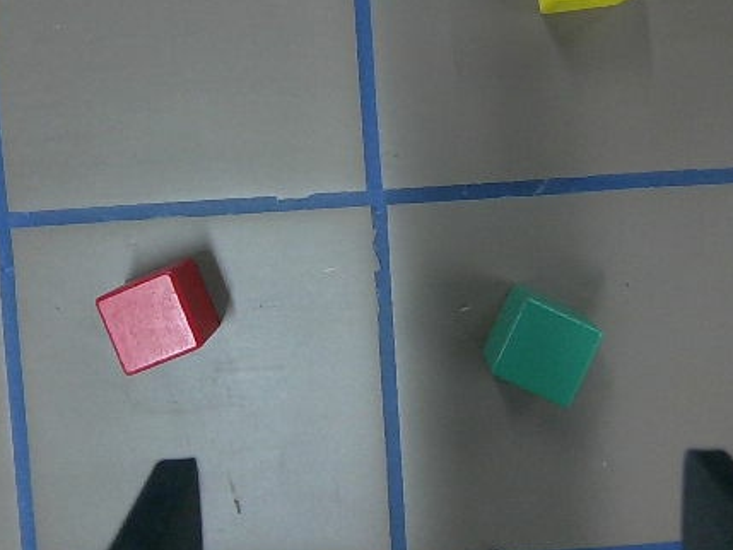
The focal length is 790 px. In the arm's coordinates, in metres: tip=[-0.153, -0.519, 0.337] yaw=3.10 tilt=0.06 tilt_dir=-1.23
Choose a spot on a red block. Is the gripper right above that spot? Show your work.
Red block: at (161, 316)
Spot straight below the gripper: (406, 251)
Offset right in the picture ≈ -0.142 m
Offset up in the picture ≈ -0.030 m
Picture right, in the arm's axes = (cos(yaw), sin(yaw)) = (cos(3.10), sin(3.10)) = (-0.999, 0.042)
Picture up, in the arm's axes = (-sin(yaw), cos(yaw)) = (-0.042, -0.999)
Move = offset right * picture right + offset up * picture up = -0.142 * (-0.999, 0.042) + (-0.030) * (-0.042, -0.999) = (0.143, 0.024) m
Goal = tip + move = (-0.153, -0.519) + (0.143, 0.024) = (-0.010, -0.495) m
Length of the move = sqrt(0.143^2 + 0.024^2) = 0.145 m
Lined up (within 0.02 m)? 0.145 >= 0.02, so no
